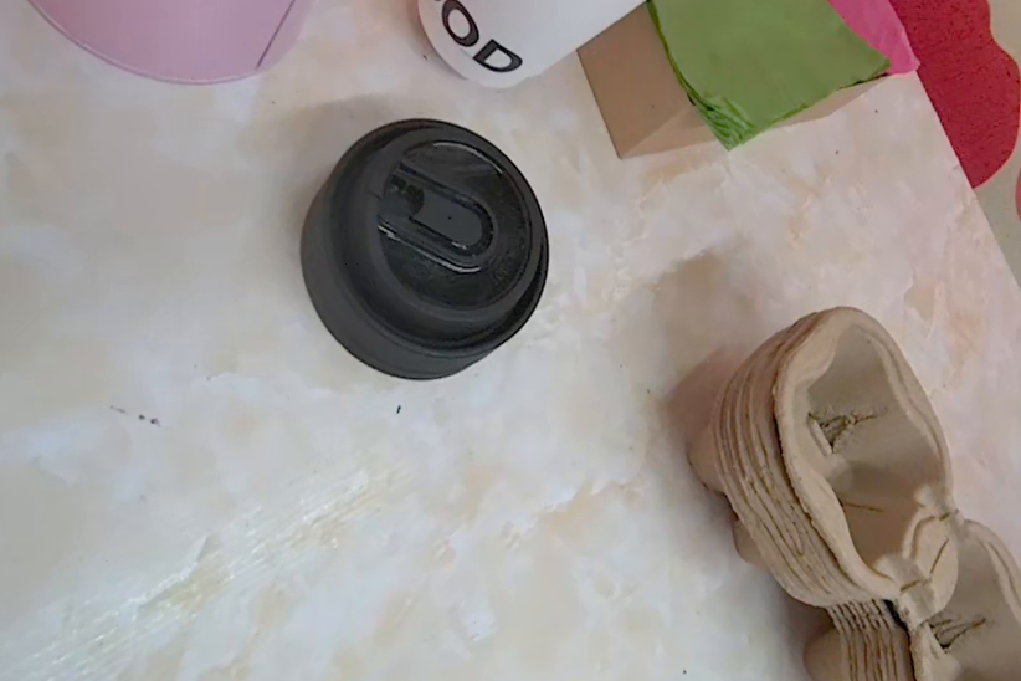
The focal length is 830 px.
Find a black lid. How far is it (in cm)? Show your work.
Position in the image: (425, 223)
Edge pixels: (348, 149), (496, 347)
Apparent size = sqrt((496 - 348)^2 + (347 - 149)^2) = 247 px
Physical size: about 8.7 cm
Distance from the camera = focal length * physical size / apparent size = 830 * 8.7 / 247 = 29.2 cm
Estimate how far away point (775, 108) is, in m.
0.412
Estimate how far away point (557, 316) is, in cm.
37.6
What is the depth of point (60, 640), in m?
0.235
